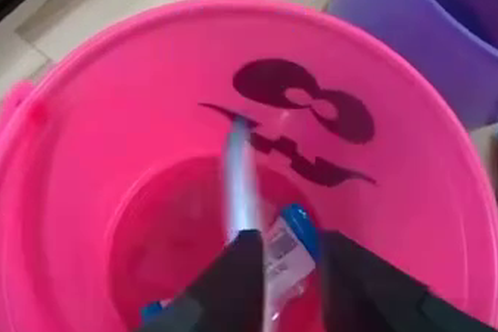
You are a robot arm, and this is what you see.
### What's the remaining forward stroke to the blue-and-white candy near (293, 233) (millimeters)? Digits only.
110

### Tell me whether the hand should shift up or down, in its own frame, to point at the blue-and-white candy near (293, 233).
down

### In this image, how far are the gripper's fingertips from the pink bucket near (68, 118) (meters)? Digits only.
0.081

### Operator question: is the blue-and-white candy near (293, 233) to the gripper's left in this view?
no

